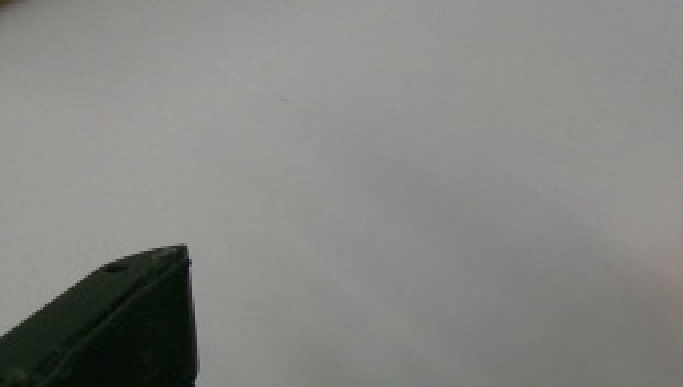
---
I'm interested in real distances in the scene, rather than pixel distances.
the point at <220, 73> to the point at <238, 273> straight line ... 8.8 cm
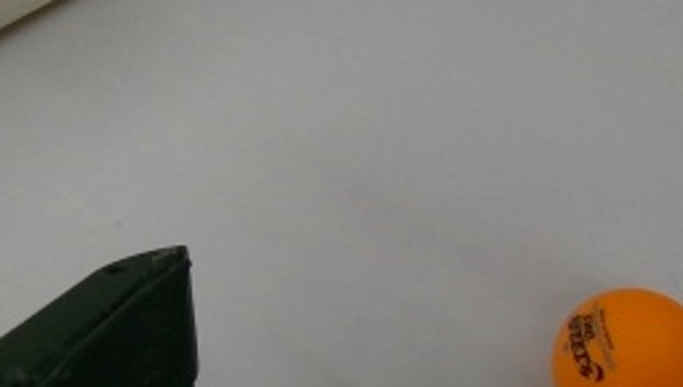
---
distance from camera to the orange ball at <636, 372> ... 12.2 cm
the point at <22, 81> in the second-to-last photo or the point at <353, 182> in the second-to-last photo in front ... the point at <353, 182> in the second-to-last photo
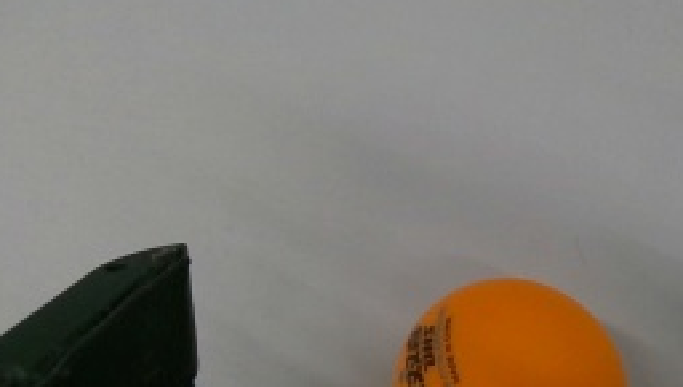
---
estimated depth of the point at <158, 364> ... 7.1 cm
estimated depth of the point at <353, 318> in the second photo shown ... 17.7 cm
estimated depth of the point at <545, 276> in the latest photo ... 12.9 cm
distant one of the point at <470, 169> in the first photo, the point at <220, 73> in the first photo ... the point at <220, 73> in the first photo
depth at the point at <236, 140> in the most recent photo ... 16.5 cm
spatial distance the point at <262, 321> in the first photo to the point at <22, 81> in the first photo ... 14.6 cm
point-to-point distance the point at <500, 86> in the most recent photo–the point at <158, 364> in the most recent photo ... 12.7 cm
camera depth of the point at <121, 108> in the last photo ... 17.8 cm
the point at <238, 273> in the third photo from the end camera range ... 17.6 cm
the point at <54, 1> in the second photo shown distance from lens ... 30.8 cm
